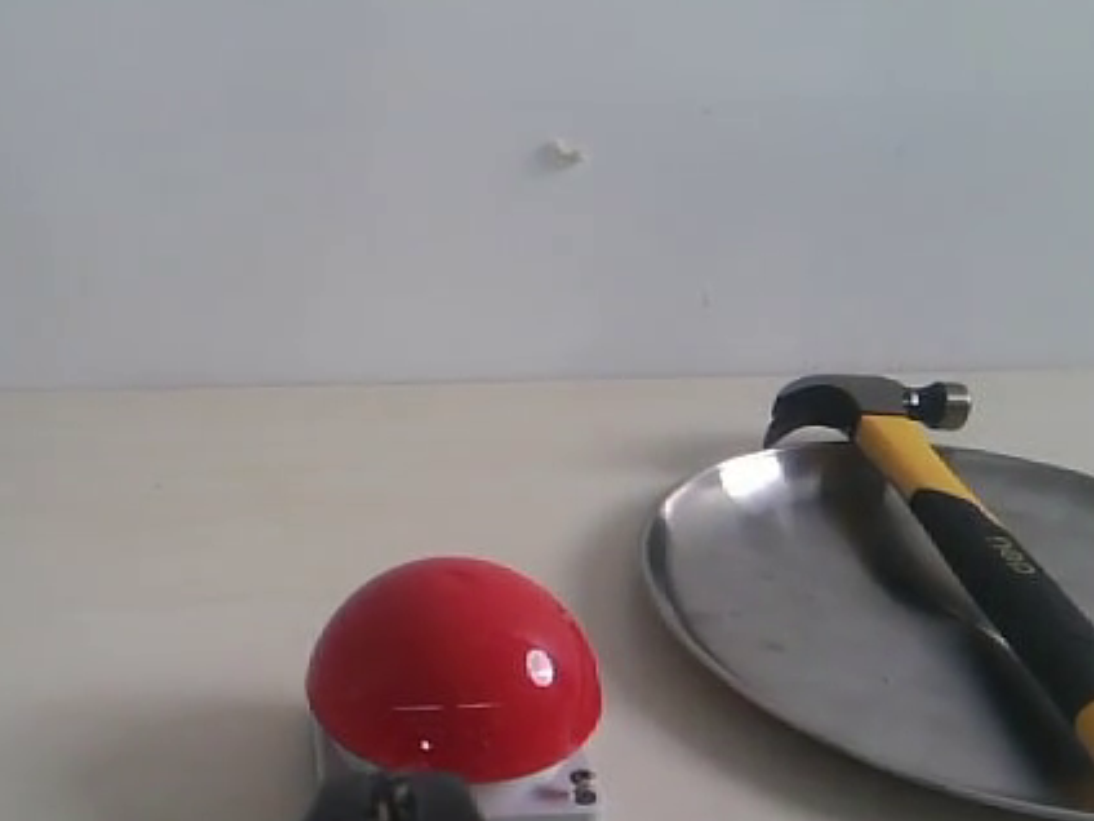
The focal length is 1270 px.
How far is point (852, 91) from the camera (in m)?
0.630
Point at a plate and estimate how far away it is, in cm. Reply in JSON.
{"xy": [798, 615], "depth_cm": 49.4}
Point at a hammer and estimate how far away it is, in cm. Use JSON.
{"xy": [997, 571], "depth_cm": 46.1}
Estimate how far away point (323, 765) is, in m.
0.391
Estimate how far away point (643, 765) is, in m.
0.419
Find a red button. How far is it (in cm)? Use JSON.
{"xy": [455, 667], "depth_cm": 34.5}
